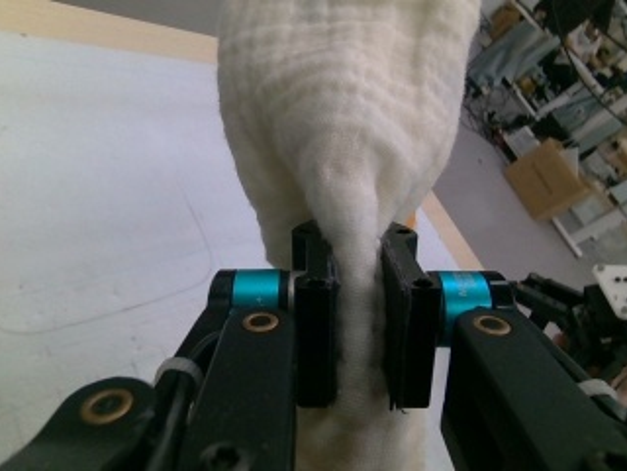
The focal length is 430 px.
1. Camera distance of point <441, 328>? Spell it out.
eight centimetres
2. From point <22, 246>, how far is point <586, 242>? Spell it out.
three hundred eighty-nine centimetres
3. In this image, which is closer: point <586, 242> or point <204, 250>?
point <204, 250>
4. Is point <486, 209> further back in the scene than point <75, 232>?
yes
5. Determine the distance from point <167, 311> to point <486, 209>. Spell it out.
two hundred forty-six centimetres
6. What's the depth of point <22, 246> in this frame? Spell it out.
twenty-four centimetres
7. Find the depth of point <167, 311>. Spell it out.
twenty-seven centimetres
